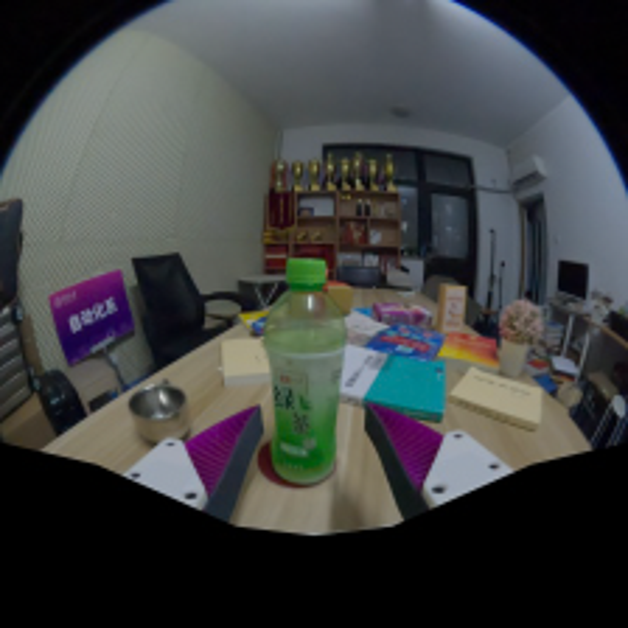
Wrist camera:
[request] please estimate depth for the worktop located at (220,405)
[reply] roughly 32.6 cm
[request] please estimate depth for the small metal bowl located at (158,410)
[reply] roughly 24.7 cm
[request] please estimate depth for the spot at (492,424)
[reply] roughly 26.3 cm
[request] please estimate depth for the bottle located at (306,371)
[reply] roughly 15.5 cm
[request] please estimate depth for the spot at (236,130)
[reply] roughly 203.9 cm
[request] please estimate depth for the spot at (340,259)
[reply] roughly 311.9 cm
